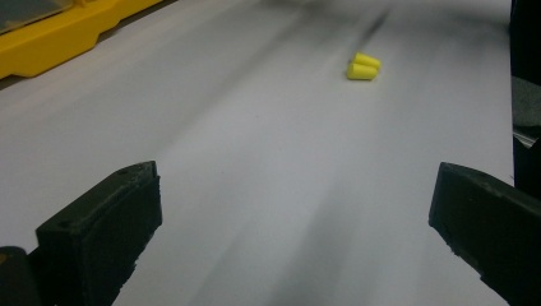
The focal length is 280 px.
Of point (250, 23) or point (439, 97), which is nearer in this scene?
point (439, 97)

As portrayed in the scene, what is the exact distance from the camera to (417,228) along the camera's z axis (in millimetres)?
152

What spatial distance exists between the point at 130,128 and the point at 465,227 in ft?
0.568

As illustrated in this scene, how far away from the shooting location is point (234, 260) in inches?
5.11

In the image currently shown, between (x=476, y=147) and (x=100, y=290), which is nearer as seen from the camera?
(x=100, y=290)

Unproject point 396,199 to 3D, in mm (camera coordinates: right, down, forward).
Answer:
(75, 28, 162)

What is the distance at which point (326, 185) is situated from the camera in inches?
6.38

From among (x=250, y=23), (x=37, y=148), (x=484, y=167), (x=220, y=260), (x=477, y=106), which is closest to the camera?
(x=220, y=260)

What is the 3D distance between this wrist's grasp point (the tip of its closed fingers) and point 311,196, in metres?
0.049

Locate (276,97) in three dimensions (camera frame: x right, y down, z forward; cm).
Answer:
(0.5, -4.1, 20.4)

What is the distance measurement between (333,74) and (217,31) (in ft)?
0.370

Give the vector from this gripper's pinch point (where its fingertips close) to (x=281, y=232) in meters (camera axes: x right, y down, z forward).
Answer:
(-0.004, 0.034, 0.028)

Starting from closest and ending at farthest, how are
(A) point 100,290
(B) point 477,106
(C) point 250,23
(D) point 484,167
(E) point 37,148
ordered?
(A) point 100,290
(E) point 37,148
(D) point 484,167
(B) point 477,106
(C) point 250,23

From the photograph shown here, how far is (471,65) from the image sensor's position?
26.8cm

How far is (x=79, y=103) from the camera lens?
17.9 centimetres

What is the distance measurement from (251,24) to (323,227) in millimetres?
207

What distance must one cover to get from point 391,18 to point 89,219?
349mm

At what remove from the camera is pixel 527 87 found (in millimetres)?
1319

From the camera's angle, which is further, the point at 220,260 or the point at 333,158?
the point at 333,158

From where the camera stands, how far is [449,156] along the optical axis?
0.189 meters

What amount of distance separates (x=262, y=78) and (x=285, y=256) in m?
0.137

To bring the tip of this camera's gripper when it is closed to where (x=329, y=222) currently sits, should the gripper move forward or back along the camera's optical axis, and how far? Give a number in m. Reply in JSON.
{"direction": "forward", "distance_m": 0.035}

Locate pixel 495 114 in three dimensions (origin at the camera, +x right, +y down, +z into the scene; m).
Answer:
(0.186, -0.032, 0.224)

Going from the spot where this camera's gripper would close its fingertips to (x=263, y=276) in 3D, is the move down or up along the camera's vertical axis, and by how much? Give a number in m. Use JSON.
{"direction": "down", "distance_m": 0.050}

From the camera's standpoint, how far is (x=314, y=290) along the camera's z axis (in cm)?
12.6

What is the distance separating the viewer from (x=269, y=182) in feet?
0.519

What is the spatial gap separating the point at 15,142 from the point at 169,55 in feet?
0.381
